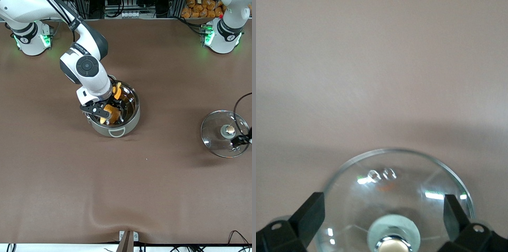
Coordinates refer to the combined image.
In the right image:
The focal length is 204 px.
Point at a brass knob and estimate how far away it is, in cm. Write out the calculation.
Pixel: (394, 244)
Opposite edges: (380, 244), (406, 244)
Size in the image = 406 - 380 = 26 px
Real size ≈ 3.2 cm
Distance = focal length * real size / size in the image = 204 * 3.2 / 26 = 25.1 cm
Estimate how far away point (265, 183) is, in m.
0.301
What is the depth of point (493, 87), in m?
0.291
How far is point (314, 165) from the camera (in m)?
0.299
